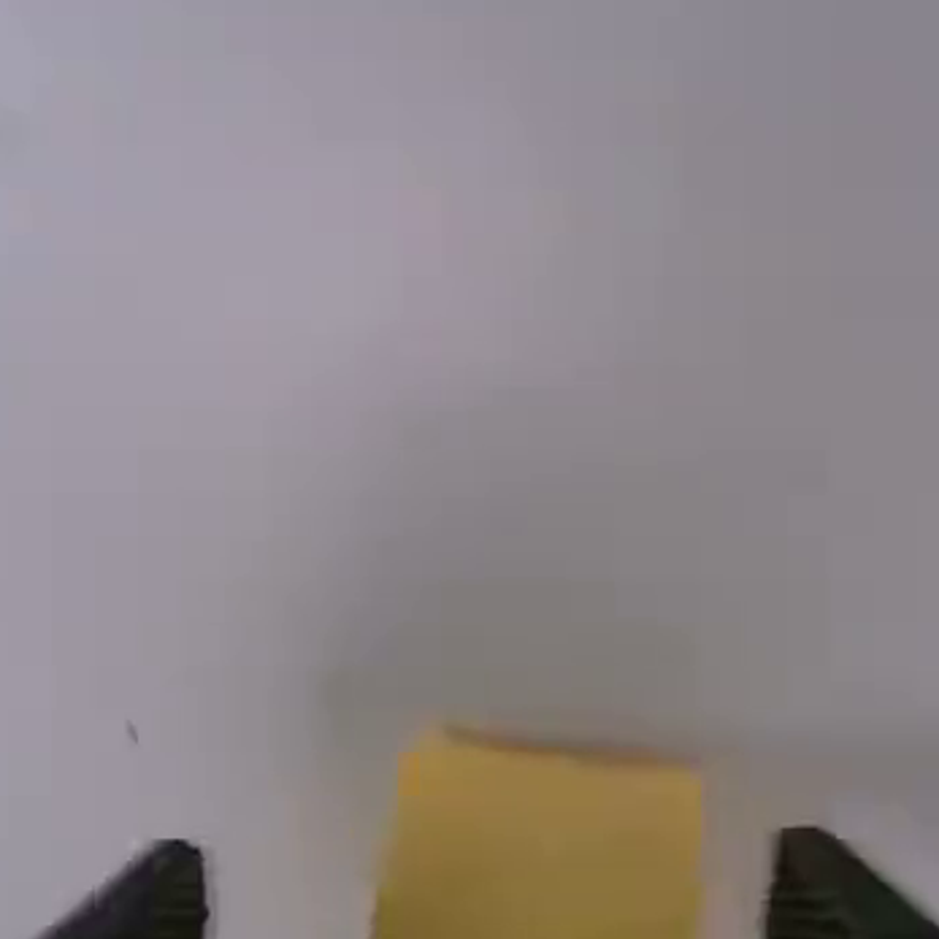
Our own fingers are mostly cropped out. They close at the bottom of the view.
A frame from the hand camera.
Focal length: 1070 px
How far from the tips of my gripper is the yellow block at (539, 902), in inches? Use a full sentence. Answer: The gap from the gripper tips to the yellow block at (539, 902) is around 0.2 inches.
